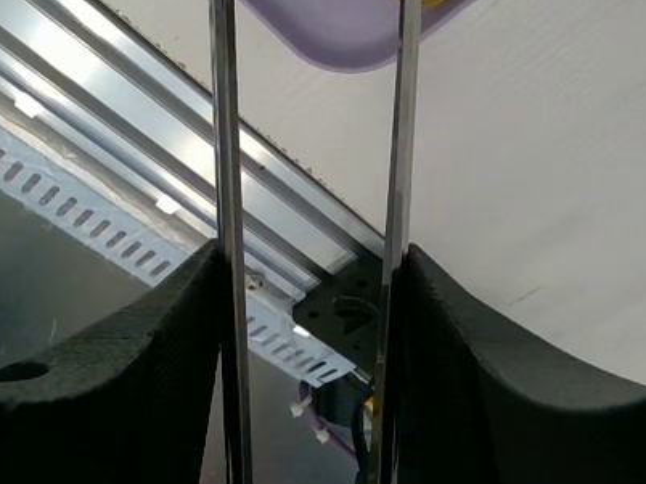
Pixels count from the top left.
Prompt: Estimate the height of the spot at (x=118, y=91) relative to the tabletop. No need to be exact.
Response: Its height is 0 millimeters.

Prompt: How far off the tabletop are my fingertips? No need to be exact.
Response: The drop is 155 millimeters.

